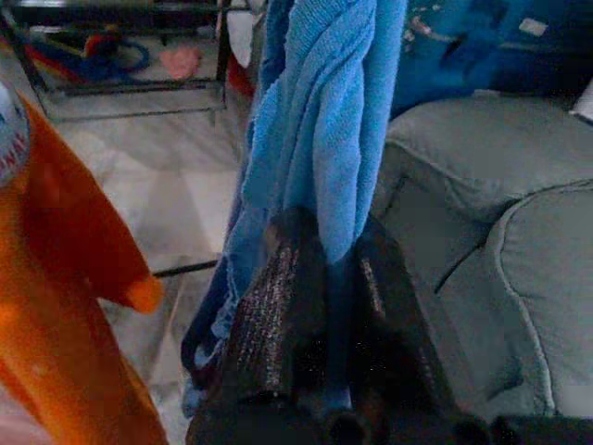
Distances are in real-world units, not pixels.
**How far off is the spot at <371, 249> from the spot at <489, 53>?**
62.0 centimetres

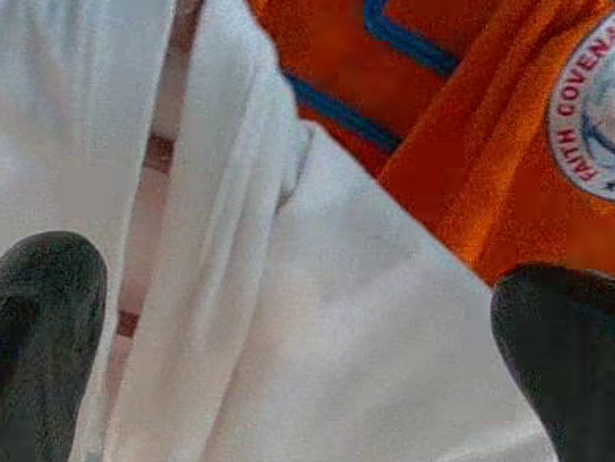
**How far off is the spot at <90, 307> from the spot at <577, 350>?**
6.8 centimetres

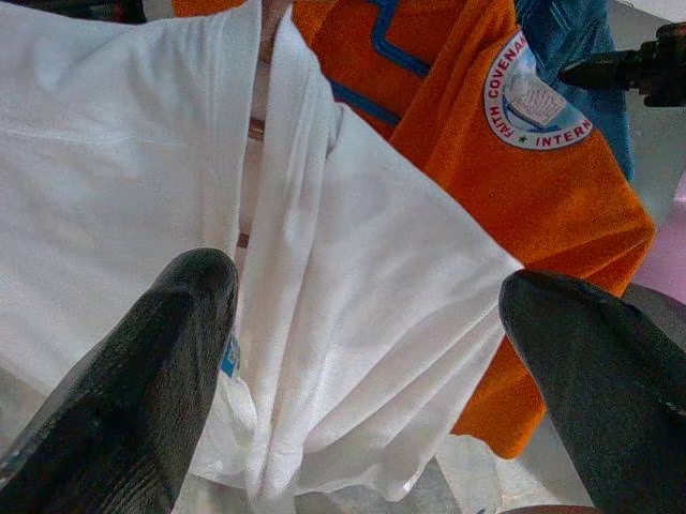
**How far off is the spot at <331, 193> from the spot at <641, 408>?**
15.7 centimetres

